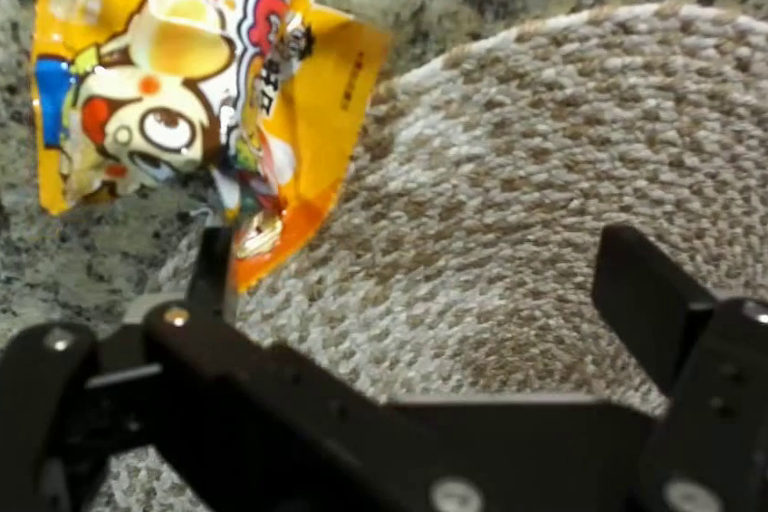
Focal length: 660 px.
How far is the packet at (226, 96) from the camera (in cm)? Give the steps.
True size ≈ 8.8 cm
Endpoints: (35, 18), (352, 148)
Apparent size = √((352 - 35)² + (148 - 18)²) = 343 px
Depth = focal length × true size / apparent size = 660 × 8.8 / 343 = 16.9 cm
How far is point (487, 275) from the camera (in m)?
0.270
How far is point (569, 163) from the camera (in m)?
0.247
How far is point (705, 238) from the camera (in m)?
0.291
